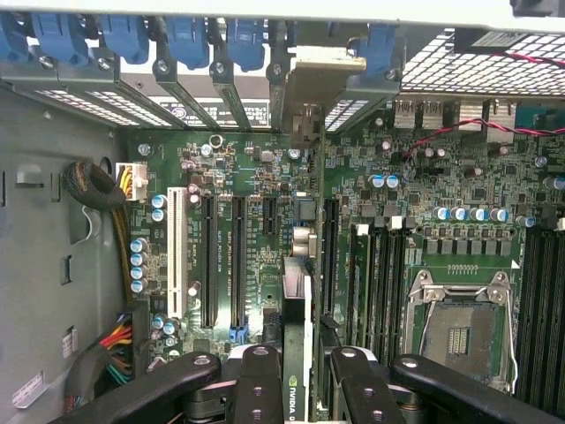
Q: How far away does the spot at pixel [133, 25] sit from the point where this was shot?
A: 10.8 centimeters
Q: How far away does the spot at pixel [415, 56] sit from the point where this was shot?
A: 14.5 centimeters
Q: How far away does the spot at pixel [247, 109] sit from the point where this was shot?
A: 17.5 centimeters
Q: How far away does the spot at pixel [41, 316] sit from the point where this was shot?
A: 15.9 centimeters
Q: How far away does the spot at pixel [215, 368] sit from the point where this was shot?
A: 9.5 centimeters
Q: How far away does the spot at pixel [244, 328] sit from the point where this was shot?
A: 24.0 centimeters
